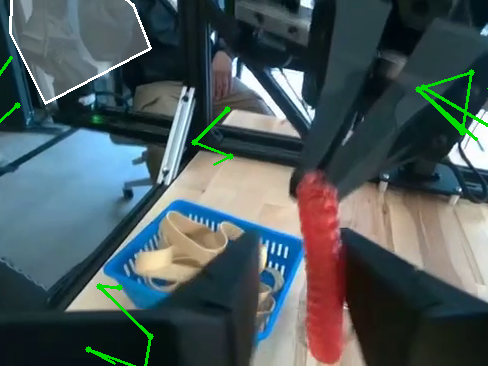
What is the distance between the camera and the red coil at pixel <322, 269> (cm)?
9.2 cm
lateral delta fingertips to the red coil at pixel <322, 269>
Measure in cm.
right by 0.3 cm
